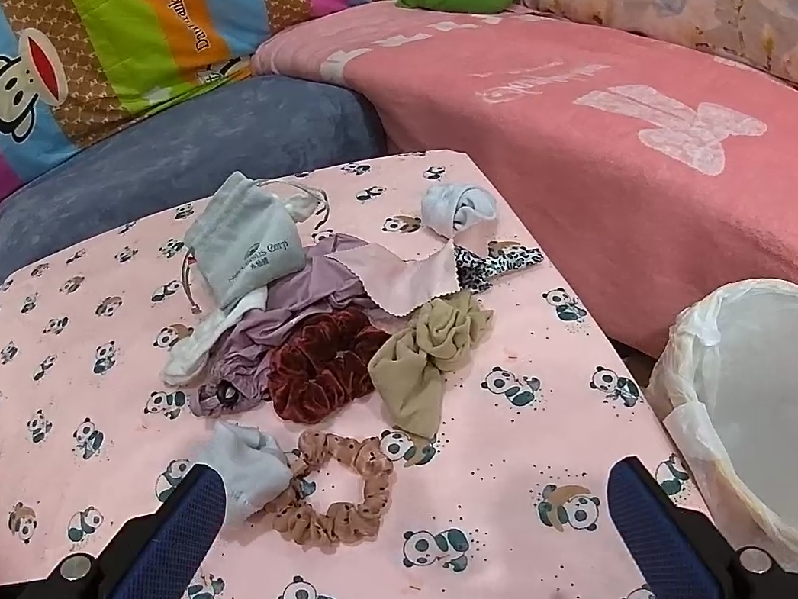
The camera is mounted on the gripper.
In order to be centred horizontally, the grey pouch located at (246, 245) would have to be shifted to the right.
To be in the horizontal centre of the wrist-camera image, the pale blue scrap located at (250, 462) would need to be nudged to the right.
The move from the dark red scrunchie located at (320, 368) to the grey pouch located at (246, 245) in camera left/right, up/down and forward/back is 5.7 cm left, 8.2 cm up and 1.7 cm forward.
